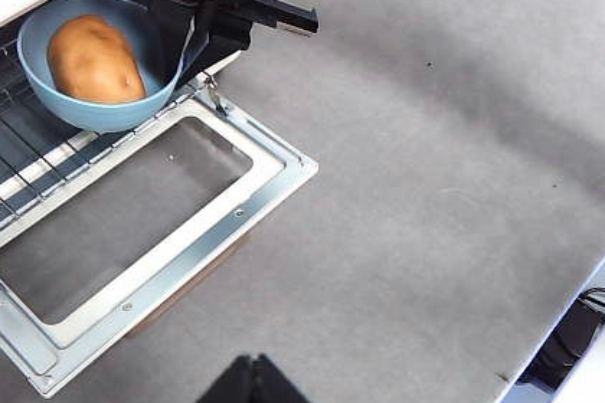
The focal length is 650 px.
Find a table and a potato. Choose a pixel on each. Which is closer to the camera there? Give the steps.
Table: at (471, 159), depth ≈ 63.4 cm
Potato: at (98, 59), depth ≈ 50.1 cm
Comparison: 50.1 < 63.4
Answer: potato
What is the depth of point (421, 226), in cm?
59.2
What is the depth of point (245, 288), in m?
0.556
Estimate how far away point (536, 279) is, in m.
0.566
